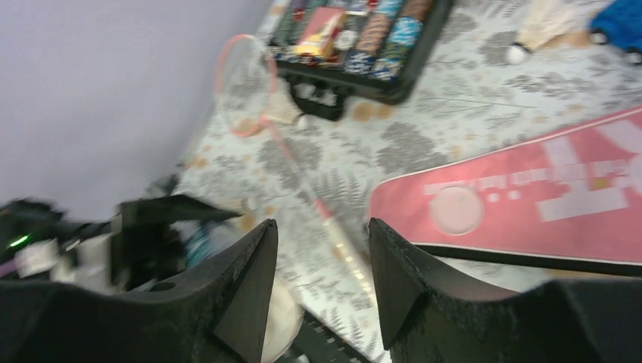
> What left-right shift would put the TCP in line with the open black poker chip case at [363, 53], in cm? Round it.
right: 6
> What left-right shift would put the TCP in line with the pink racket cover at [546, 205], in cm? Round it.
right: 27
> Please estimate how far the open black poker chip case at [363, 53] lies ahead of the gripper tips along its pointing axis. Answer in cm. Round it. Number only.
42
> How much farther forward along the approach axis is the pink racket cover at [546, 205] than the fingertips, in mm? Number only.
149
